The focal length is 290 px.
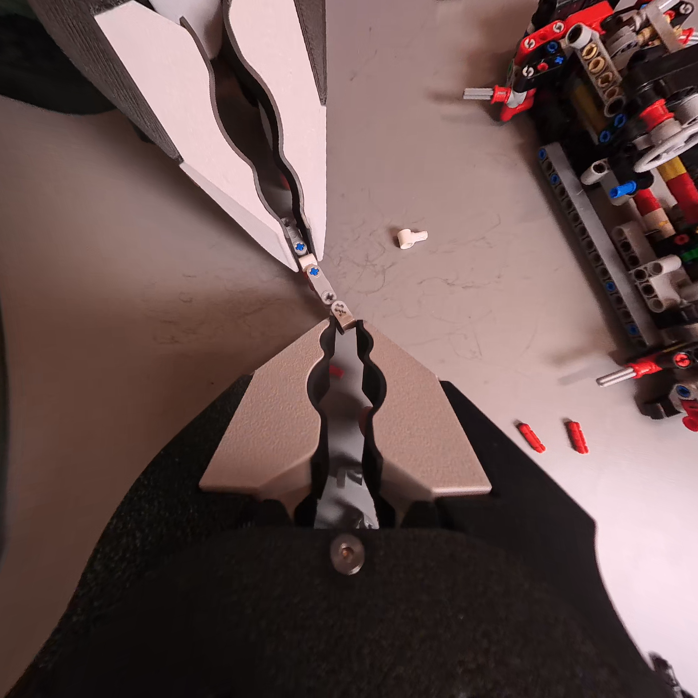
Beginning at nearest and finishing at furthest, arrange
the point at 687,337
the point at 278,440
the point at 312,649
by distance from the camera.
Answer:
1. the point at 312,649
2. the point at 278,440
3. the point at 687,337

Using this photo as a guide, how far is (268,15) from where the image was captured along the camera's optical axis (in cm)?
10.3

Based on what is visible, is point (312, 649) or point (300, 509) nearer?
point (312, 649)

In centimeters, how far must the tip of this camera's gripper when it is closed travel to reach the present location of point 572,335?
11.9

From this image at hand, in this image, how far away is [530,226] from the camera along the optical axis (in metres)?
0.164

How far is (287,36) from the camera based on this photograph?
107mm

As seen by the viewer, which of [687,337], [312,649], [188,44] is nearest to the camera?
[312,649]

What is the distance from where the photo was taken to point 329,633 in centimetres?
4.1

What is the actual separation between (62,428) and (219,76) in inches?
9.32

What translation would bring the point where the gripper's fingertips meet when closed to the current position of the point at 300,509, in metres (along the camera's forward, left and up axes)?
(0.002, 0.025, -0.099)

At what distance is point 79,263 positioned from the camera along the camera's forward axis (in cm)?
18.2

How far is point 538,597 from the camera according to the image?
45mm

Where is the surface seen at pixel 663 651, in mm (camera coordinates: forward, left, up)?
(137, -147, -141)

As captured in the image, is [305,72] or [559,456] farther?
[559,456]

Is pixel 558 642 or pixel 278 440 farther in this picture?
pixel 278 440

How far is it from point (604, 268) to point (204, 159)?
19.5 centimetres

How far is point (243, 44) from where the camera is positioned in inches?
4.10

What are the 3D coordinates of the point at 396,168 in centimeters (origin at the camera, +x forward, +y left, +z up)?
(17.4, -2.8, 10.7)

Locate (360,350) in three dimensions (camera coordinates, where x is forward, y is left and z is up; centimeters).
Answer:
(13.0, -0.5, -0.1)

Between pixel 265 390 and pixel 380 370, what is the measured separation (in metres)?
0.038

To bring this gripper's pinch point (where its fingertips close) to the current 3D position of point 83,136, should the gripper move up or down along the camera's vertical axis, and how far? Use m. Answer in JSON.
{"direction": "up", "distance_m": 0.125}

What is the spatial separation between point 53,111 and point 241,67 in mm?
187

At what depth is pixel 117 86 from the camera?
0.098 meters

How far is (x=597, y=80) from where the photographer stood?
13.7cm

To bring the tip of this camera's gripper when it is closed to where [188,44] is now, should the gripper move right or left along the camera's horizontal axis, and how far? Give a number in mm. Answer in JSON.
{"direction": "left", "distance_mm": 55}

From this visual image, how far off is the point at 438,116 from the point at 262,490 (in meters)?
0.216

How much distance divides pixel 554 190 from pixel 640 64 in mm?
51
